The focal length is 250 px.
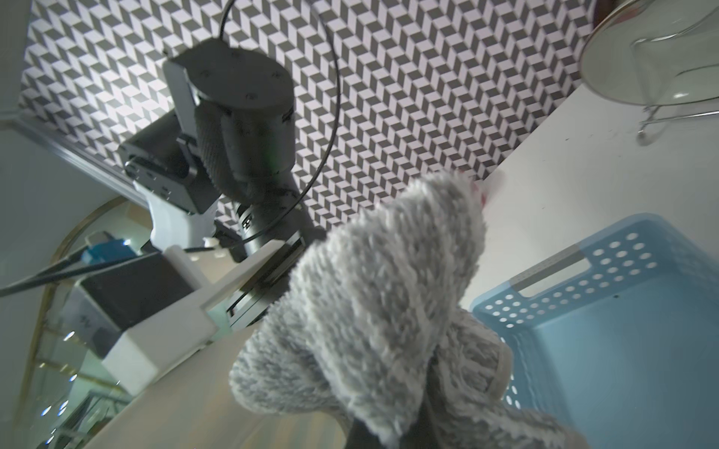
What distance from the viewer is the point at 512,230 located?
44.9 centimetres

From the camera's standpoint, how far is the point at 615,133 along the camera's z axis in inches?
15.10

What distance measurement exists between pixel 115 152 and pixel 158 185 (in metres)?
0.604

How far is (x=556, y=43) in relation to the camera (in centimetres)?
53.5

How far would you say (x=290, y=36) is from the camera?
20.05 inches

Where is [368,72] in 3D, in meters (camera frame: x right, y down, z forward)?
(0.002, -0.324, 0.552)

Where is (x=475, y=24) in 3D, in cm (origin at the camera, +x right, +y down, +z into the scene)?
(21.9, -38.9, 51.0)

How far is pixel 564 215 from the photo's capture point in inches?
14.91

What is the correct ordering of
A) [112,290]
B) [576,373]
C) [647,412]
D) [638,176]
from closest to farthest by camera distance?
1. [112,290]
2. [647,412]
3. [576,373]
4. [638,176]

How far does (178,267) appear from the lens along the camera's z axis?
0.381ft

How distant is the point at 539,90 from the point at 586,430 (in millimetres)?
615

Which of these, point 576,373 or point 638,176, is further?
point 638,176

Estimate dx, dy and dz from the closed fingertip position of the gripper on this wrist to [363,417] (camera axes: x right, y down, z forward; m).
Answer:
(-0.002, -0.010, -0.037)

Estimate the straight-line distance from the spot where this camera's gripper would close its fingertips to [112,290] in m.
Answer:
0.104

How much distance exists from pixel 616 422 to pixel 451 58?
598 mm

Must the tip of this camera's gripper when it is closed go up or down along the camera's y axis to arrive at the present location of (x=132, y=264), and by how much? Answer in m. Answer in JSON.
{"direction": "up", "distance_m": 0.037}

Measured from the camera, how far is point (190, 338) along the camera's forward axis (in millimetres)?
108

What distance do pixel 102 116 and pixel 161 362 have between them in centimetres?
76.0

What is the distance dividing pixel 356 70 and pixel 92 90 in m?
0.572

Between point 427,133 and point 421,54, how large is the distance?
0.156 metres

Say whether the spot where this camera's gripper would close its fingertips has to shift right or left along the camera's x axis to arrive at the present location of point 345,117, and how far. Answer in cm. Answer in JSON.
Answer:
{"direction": "left", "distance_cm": 5.4}

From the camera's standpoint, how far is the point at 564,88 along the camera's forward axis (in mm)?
573

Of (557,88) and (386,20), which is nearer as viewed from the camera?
(386,20)

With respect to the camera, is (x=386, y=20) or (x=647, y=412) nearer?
(x=647, y=412)

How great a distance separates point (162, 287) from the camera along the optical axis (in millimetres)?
108

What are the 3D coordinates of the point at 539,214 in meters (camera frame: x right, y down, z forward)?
(0.285, -0.023, 0.418)

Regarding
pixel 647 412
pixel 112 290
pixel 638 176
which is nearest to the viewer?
pixel 112 290
